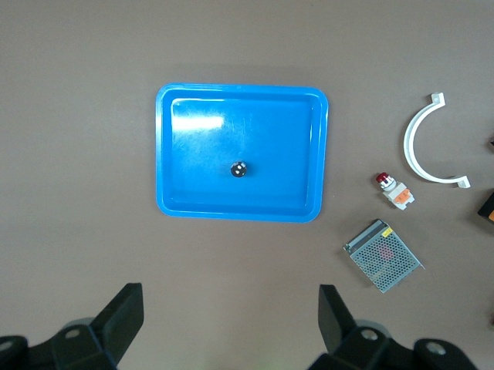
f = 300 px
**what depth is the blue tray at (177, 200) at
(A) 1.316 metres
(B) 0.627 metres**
B

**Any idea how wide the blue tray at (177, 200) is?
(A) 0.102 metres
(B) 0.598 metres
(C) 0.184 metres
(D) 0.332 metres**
D

